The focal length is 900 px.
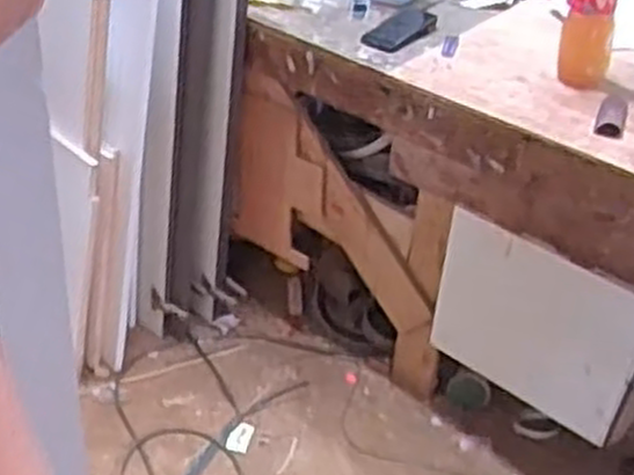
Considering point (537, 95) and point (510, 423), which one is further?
point (510, 423)

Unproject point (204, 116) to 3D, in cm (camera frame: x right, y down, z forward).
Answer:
(-26.4, -28.1, 210.3)

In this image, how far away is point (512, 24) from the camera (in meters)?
2.001

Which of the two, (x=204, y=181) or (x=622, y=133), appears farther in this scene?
(x=204, y=181)

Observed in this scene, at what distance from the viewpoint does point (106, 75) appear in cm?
191.9

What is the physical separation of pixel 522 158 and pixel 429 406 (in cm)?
82.3

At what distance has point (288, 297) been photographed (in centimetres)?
244.5

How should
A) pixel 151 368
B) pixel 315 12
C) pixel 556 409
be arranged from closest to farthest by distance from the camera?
1. pixel 556 409
2. pixel 315 12
3. pixel 151 368

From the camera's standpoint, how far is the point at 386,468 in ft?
6.813

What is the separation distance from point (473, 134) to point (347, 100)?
0.346m

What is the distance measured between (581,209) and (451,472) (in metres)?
0.737

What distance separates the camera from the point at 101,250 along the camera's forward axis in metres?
2.095

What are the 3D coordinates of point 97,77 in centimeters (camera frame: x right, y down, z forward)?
(-46.9, -34.2, 191.4)

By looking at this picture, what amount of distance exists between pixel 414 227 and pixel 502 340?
30.4 cm

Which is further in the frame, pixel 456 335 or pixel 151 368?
pixel 151 368

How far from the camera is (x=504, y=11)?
212.0cm

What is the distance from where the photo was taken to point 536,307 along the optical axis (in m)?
1.790

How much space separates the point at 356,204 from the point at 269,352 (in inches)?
22.68

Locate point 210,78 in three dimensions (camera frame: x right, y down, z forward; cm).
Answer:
(-24.3, -35.9, 204.4)

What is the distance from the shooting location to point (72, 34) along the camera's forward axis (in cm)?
185.1

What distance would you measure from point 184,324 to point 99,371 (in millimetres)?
270

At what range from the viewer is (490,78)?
1.754 meters

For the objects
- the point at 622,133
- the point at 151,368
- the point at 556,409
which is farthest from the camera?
the point at 151,368
